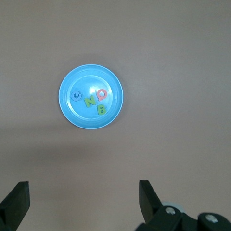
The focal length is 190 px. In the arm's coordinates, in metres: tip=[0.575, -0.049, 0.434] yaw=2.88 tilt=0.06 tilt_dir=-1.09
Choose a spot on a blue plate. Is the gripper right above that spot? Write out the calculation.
Blue plate: pixel (91, 123)
Going straight down, the gripper lands at: (97, 126)
Gap right in the picture ≈ -0.020 m
Gap up in the picture ≈ 0.007 m
Picture right, in the arm's axes = (cos(yaw), sin(yaw)) = (cos(2.88), sin(2.88)) = (-0.966, 0.259)
Picture up, in the arm's axes = (-sin(yaw), cos(yaw)) = (-0.259, -0.966)
Move = gap right × picture right + gap up × picture up = -0.020 × (-0.966, 0.259) + 0.007 × (-0.259, -0.966) = (0.018, -0.012) m
Target = tip + move = (0.575, -0.049) + (0.018, -0.012) = (0.593, -0.061) m
Length of the move = √(0.018² + (-0.012)²) = 0.022 m
Lined up (within 0.02 m)? 0.022 ≥ 0.02, so no
